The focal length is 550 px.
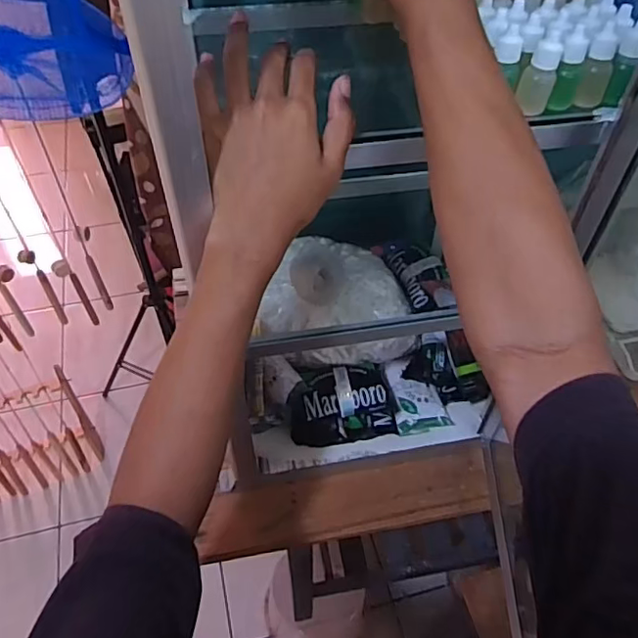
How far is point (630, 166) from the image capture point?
378mm

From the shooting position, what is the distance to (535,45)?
0.379m

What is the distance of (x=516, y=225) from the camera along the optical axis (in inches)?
11.74

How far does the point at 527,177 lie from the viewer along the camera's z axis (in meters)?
0.299

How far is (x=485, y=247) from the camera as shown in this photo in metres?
0.310

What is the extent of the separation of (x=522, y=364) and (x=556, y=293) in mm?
41

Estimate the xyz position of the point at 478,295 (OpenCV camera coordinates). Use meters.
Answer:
(0.091, -0.014, 0.316)

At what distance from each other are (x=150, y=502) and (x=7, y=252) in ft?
2.989

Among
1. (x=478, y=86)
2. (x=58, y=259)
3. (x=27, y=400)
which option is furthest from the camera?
(x=27, y=400)

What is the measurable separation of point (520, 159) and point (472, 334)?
100 mm

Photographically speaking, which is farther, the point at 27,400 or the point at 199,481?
the point at 27,400

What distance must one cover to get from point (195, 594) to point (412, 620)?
112.0 centimetres

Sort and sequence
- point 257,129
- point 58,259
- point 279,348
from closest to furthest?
point 257,129 → point 279,348 → point 58,259

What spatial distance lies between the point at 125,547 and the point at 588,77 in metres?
0.454

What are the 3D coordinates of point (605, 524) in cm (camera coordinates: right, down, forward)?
(13.0, 9.4, 25.2)

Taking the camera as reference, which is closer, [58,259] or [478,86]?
[478,86]

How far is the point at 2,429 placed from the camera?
1.365m

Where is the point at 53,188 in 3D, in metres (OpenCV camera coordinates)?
(-0.505, -0.248, 1.054)

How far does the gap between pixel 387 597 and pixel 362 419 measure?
868 mm

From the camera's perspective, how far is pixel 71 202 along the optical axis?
1085 millimetres

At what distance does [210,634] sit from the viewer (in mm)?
1311

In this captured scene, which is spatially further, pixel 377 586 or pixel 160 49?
pixel 377 586

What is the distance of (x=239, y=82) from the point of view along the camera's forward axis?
0.361m
